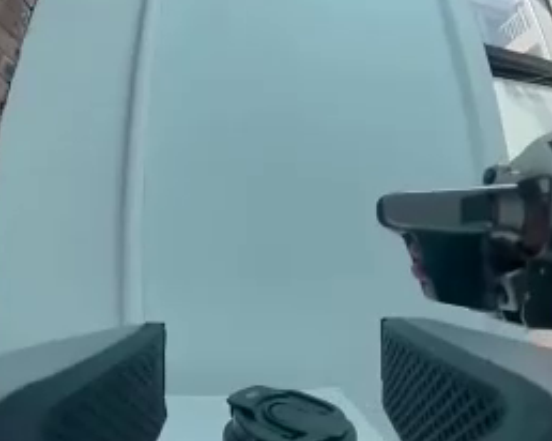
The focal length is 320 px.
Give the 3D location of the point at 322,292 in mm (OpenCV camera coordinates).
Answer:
(102, 160, 718)

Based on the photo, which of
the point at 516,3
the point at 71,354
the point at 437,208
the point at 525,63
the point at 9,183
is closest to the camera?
the point at 71,354

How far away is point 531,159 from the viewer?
0.210 metres

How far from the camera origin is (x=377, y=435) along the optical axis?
469 mm

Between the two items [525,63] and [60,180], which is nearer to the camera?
[60,180]

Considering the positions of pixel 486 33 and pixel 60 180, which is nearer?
pixel 60 180

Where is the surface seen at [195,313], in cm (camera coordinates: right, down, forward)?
(-17.0, 20.2, 68.1)

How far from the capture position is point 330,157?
0.741m

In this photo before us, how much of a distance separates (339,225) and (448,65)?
587 mm

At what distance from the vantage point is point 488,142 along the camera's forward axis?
0.792 m

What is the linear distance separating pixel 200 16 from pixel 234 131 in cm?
34.1

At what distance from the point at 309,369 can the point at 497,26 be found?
171.2 cm

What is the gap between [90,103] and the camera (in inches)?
26.66

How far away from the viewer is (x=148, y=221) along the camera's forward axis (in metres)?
0.681

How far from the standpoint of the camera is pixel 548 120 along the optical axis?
1248 mm

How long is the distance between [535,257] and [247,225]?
0.565 meters

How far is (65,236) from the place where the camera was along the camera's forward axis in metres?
0.653

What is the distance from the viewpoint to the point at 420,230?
226mm

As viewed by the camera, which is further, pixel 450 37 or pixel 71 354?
pixel 450 37

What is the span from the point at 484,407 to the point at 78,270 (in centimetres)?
76.7

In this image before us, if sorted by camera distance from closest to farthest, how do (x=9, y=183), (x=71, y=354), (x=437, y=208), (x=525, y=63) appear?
(x=71, y=354) → (x=437, y=208) → (x=9, y=183) → (x=525, y=63)

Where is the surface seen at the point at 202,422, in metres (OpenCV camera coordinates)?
(-0.125, 0.357, 0.527)

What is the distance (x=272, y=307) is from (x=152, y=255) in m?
0.281
